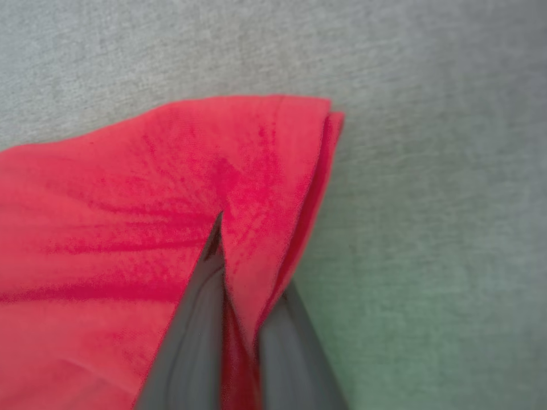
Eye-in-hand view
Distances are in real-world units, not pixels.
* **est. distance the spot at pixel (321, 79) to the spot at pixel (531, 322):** 95 millimeters
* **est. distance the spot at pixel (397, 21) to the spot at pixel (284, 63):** 34 millimeters
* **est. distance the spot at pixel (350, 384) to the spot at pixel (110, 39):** 151 millimeters
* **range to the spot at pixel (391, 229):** 90 millimeters
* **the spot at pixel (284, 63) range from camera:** 90 millimeters
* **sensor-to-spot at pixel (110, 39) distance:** 97 millimeters
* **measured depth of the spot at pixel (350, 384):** 96 millimeters
